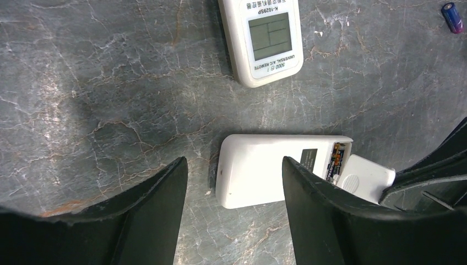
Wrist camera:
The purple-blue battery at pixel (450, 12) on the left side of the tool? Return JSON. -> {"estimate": false}
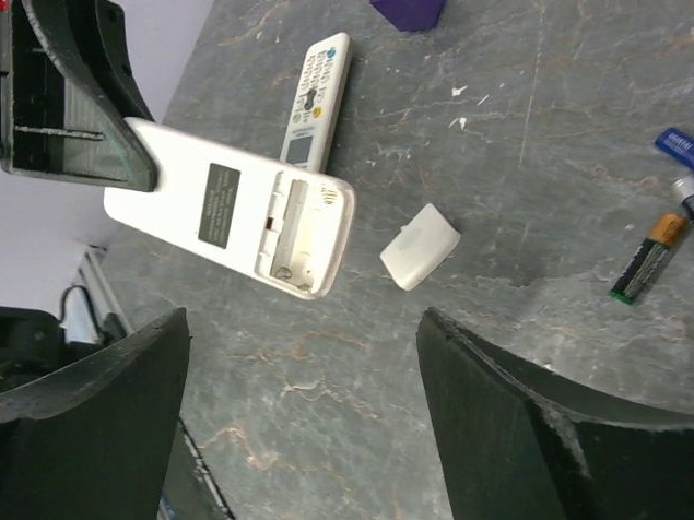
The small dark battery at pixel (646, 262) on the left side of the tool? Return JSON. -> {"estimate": false}
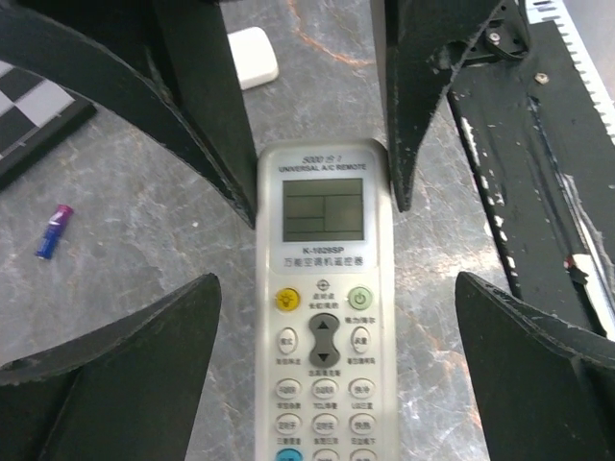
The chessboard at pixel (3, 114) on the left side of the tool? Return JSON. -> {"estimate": true}
